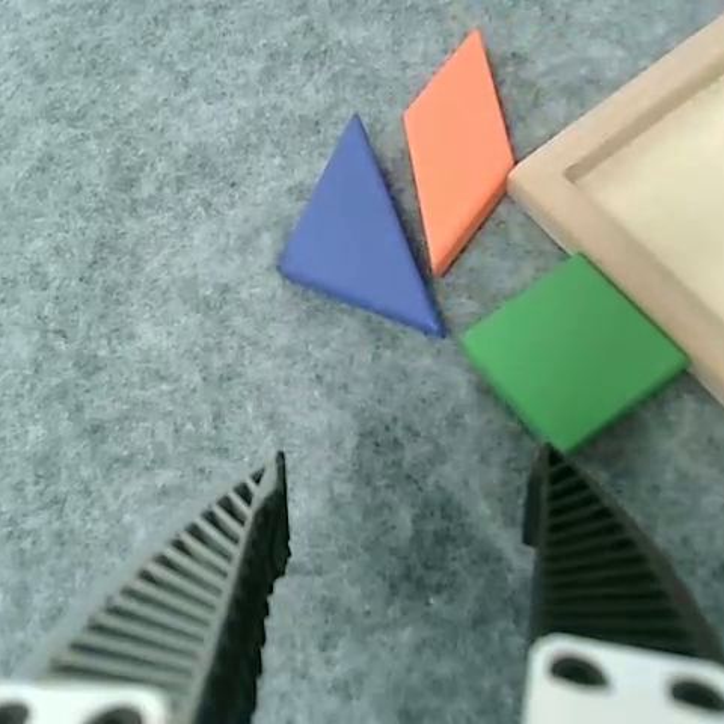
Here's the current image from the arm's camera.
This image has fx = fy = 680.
(1) What's the actual width across the green square in centimetres? Round it. Say it as you would aloud.
Solution: Four centimetres
(2) Find the distance between the green square and the camera. [centimetres] Round it. Say it as you would aloud.
Solution: Fifteen centimetres
